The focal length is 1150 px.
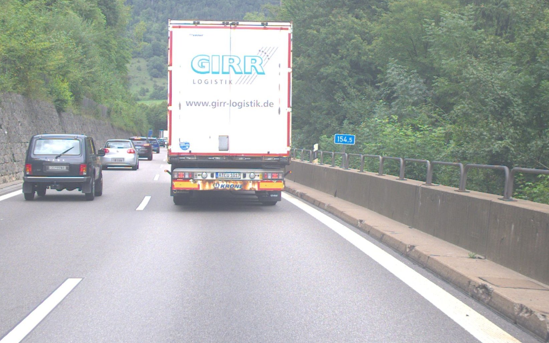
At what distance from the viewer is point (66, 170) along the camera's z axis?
26.1 metres

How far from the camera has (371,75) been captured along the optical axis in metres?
73.2

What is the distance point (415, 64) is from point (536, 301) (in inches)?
1927

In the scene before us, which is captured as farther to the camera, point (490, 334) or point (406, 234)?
point (406, 234)

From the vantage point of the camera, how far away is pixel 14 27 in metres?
44.0

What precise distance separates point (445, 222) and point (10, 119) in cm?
2395

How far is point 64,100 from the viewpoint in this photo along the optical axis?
2238 inches

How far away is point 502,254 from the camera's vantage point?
13341 mm

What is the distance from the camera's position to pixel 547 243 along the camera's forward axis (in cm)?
1145

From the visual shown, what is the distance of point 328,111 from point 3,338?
66591mm

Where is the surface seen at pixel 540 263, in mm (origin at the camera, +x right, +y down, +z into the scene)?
(2673, 921, 11580)

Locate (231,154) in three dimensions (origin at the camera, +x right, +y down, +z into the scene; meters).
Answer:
(-0.85, -0.33, 22.85)

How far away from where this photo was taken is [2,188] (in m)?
31.5

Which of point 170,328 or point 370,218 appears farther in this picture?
point 370,218

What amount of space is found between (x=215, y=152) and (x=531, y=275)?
38.1ft

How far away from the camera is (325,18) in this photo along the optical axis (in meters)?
78.8

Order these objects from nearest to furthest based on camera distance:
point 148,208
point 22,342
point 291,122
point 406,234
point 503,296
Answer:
point 22,342
point 503,296
point 406,234
point 291,122
point 148,208

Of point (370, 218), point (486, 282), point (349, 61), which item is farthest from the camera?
point (349, 61)

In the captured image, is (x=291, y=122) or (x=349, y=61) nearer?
(x=291, y=122)

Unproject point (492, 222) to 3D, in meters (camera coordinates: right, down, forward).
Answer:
(2.64, 0.61, 13.93)

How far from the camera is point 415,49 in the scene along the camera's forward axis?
58.9 m

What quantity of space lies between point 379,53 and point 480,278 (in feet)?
204

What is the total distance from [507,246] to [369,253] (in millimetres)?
2909
